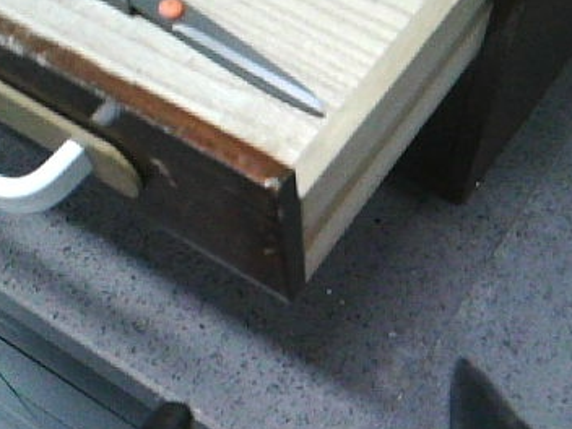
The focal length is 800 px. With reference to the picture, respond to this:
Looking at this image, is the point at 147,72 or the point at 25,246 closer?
the point at 147,72

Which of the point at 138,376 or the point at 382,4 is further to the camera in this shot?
the point at 138,376

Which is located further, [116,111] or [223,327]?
[223,327]

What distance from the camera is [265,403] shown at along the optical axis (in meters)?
0.372

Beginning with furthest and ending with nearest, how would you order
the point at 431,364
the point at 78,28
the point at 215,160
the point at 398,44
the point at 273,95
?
the point at 431,364 > the point at 78,28 > the point at 273,95 > the point at 398,44 > the point at 215,160

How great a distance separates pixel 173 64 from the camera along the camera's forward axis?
329mm

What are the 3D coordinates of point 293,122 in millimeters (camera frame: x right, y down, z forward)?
(3, -36, 311)

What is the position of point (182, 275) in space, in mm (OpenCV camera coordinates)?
(-53, 31, 410)

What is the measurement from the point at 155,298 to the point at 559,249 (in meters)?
0.210

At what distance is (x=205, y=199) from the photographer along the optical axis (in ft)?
0.820

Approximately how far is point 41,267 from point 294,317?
0.134 meters

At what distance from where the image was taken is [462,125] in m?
0.377

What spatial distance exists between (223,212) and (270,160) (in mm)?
37

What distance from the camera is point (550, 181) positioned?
0.438 metres

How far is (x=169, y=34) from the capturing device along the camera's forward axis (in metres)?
0.338

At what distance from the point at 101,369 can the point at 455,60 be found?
23.1 cm

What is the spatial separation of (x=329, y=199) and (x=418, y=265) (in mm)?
166

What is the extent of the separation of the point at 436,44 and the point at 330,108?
5.6cm

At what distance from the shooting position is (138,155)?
256 millimetres

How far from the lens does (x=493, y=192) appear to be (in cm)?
43.4

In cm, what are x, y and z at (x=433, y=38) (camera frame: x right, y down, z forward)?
(4.9, -5.8, 26.5)

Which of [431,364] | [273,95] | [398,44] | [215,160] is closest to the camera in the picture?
[215,160]

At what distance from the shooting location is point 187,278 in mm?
410
